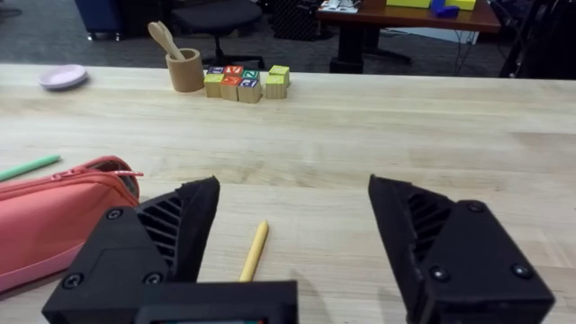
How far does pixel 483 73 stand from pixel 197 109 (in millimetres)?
2677

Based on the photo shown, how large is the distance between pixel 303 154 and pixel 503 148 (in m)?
0.280

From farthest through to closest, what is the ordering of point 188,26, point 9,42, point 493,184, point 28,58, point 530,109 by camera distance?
point 9,42 → point 28,58 → point 188,26 → point 530,109 → point 493,184

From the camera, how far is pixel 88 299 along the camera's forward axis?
101mm

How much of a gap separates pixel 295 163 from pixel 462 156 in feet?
0.745

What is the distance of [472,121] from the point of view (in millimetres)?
513

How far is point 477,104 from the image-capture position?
1.810 ft

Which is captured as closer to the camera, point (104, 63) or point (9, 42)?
point (104, 63)

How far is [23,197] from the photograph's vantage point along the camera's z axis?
28.5cm

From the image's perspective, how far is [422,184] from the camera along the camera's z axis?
0.406 metres

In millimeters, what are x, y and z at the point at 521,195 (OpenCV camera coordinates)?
(272, 46, 390)

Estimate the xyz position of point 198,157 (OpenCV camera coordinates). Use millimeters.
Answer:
(-126, 1, 445)

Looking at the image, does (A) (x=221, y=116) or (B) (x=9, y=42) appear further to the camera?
(B) (x=9, y=42)

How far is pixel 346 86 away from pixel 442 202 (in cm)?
48.2

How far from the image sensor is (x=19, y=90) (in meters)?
0.590

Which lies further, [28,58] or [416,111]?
[28,58]

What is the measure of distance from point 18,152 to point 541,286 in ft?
1.895

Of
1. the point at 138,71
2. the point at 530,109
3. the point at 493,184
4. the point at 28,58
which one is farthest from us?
the point at 28,58

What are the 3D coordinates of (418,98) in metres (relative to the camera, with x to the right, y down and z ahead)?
(0.219, -0.101, 0.568)

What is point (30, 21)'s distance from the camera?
3.681 m

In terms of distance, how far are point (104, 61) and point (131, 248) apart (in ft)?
10.719

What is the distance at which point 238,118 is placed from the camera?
20.47 inches

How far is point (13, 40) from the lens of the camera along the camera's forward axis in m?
3.253
